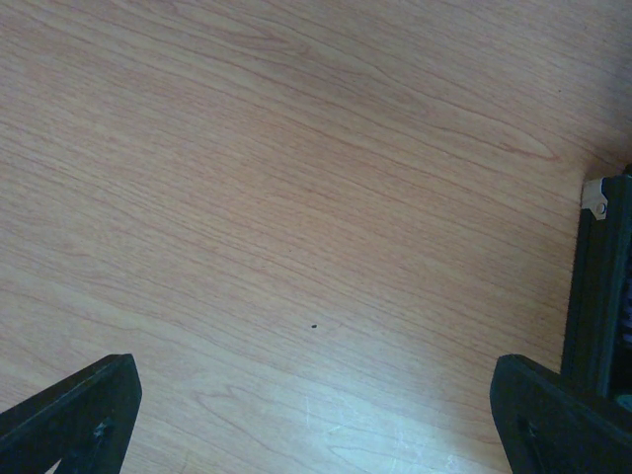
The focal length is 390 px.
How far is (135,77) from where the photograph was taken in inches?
8.33

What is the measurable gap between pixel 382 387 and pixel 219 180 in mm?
150

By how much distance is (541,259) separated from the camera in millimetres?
214

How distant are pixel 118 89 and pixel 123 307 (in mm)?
123

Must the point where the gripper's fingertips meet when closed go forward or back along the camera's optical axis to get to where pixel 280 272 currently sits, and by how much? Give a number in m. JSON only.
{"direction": "forward", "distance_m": 0.122}

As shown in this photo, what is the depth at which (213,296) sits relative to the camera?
0.219 metres

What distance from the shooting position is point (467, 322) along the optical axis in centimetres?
21.8

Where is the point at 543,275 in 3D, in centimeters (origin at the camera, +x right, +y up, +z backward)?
(13.0, -2.0, -21.5)

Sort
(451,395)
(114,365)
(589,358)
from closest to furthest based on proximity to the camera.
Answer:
(114,365)
(589,358)
(451,395)

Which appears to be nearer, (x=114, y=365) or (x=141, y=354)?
(x=114, y=365)

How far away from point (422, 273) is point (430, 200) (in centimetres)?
4.0

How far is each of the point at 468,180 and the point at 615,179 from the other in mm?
67

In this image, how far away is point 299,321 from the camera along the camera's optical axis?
219mm

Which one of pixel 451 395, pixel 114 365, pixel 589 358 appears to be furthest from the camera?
pixel 451 395

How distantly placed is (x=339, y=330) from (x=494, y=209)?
4.30 inches

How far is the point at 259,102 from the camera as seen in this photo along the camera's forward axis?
21.1cm

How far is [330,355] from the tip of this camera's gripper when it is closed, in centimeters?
13.0

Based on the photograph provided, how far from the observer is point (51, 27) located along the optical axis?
21.1 centimetres

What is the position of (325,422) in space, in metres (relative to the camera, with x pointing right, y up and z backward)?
(0.008, -0.106, -0.223)

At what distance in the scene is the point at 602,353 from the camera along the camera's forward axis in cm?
18.7

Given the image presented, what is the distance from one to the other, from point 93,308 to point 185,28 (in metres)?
0.166

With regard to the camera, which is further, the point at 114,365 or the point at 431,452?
the point at 431,452

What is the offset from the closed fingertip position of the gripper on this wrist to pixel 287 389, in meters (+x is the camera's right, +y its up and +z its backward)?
(-0.015, -0.052, -0.127)

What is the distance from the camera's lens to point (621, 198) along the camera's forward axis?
0.182 meters

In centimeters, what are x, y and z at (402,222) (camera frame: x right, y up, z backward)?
(5.0, 0.9, -21.4)

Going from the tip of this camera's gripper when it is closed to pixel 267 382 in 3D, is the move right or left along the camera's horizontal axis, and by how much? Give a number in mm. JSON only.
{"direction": "left", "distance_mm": 27}
